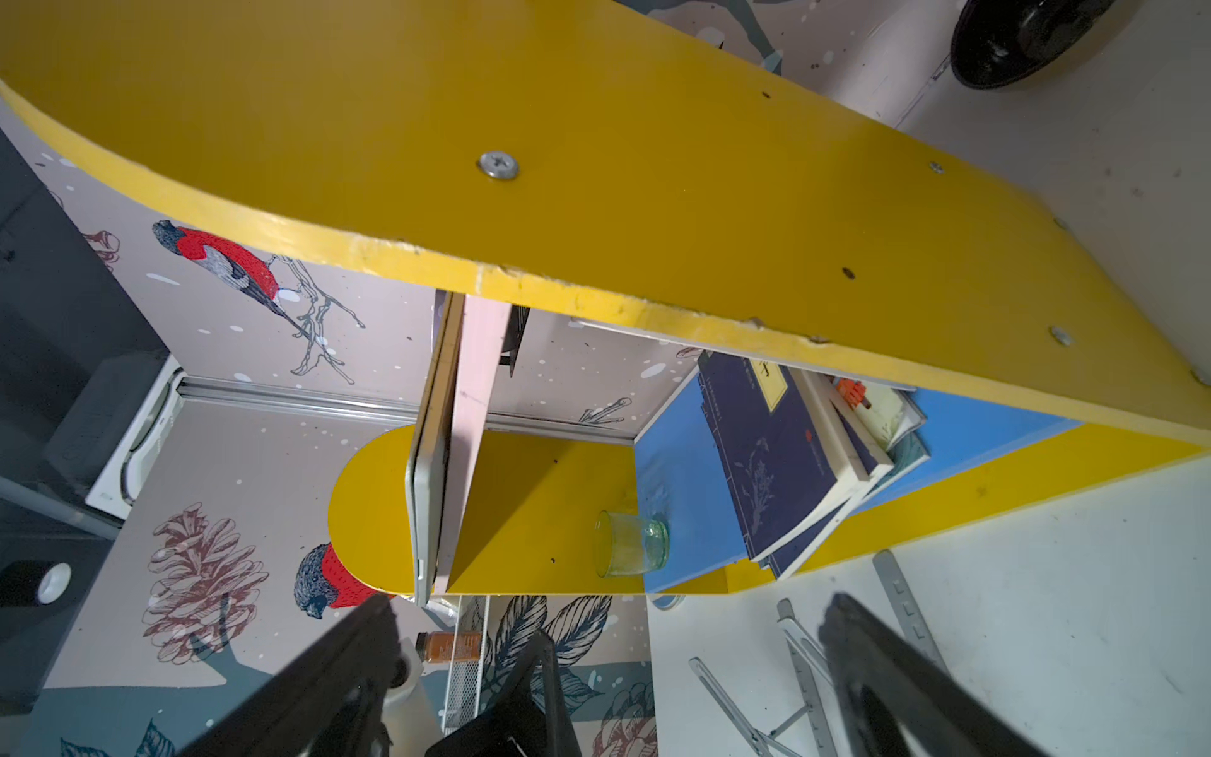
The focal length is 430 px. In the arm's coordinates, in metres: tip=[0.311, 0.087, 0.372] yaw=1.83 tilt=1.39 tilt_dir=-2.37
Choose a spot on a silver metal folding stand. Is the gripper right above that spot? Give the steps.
Silver metal folding stand: pixel (805, 648)
Spot straight below the gripper: right of the image
Offset right in the image: about -0.207 m
Offset up in the image: about 0.004 m
Image right, in the arm's axes = (cos(yaw), sin(yaw)) = (cos(1.83), sin(1.83)) = (-0.256, 0.967)
Image up, in the arm's axes = (-sin(yaw), cos(yaw)) = (-0.967, -0.256)
Move = offset right * image right + offset up * image up = -0.207 * (-0.256, 0.967) + 0.004 * (-0.967, -0.256) = (0.049, -0.201) m
Goal = tip + move = (0.311, 0.087) + (0.049, -0.201) = (0.360, -0.114) m
Length of the move = sqrt(0.049^2 + (-0.201)^2) = 0.207 m
Lined up (within 0.02 m)? 0.207 >= 0.02, so no
